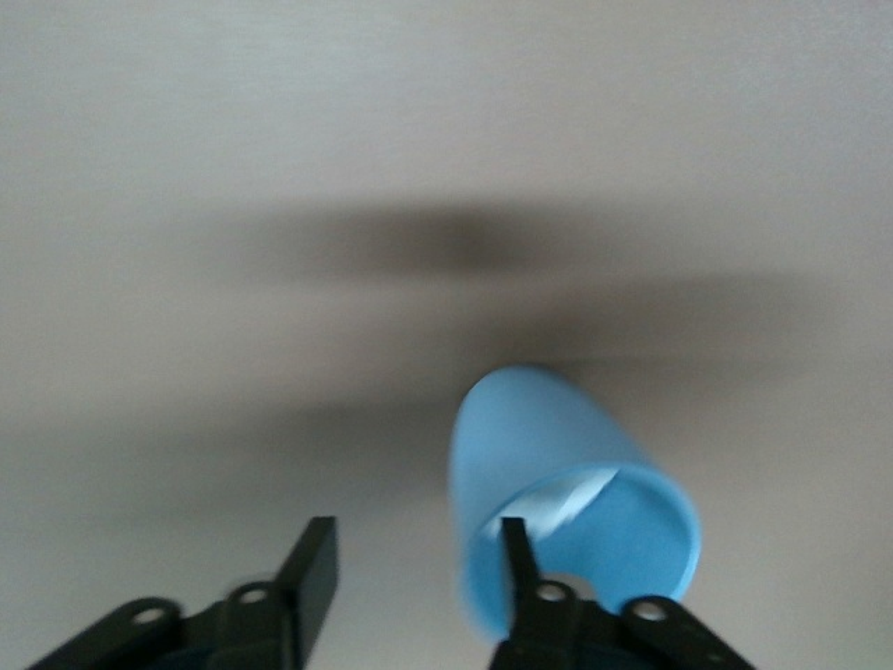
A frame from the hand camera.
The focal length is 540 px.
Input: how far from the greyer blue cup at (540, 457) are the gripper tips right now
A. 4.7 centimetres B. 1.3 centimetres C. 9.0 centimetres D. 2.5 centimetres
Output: A
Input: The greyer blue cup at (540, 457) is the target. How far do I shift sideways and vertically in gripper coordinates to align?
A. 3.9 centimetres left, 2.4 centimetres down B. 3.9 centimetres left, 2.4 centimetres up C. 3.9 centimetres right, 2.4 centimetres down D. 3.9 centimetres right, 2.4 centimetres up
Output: D
